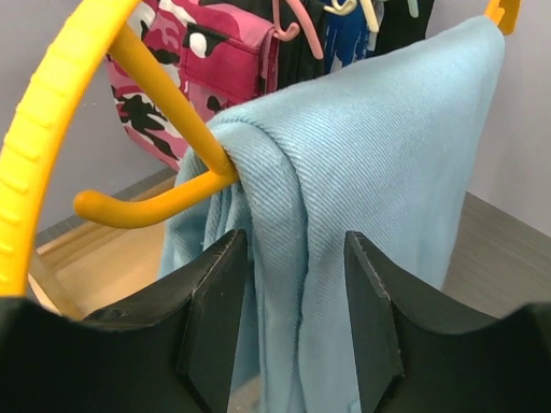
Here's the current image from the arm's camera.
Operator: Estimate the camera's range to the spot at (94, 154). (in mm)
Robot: Looks like 755 mm.
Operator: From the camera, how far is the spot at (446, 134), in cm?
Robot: About 18.9 cm from the camera.
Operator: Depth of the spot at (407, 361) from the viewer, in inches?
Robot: Around 2.5 in.
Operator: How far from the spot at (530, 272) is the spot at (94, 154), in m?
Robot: Somewhere around 0.740 m.
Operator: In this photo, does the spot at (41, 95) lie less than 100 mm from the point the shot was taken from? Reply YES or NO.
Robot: YES
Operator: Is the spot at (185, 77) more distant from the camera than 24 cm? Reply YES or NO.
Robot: YES
